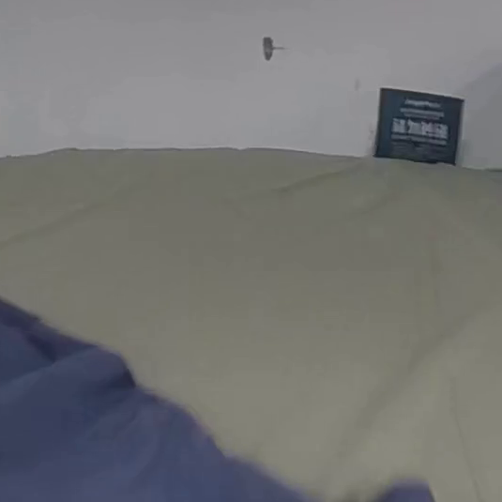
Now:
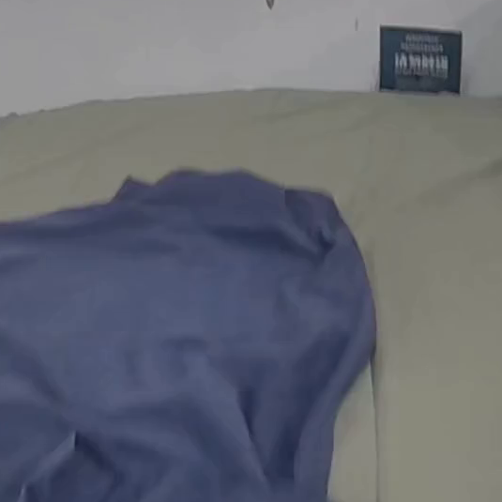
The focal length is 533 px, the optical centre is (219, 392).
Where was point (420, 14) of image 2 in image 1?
[423, 78]
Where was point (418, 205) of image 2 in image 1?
[475, 321]
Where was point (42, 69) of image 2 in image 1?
[9, 110]
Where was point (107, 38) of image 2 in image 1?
[84, 80]
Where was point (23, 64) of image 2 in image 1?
out of view
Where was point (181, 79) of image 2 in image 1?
[162, 132]
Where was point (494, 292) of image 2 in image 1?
out of view
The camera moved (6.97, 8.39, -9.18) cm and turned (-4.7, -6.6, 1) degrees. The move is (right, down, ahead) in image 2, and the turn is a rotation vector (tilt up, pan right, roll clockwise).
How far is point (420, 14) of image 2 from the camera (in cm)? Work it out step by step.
Same point in image 1: (423, 78)
Lens distortion: too large to triangulate
Depth ≈ 84.1 cm
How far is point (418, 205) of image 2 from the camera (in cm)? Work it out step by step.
Same point in image 1: (475, 321)
Lens distortion: too large to triangulate
Depth ≈ 47.6 cm
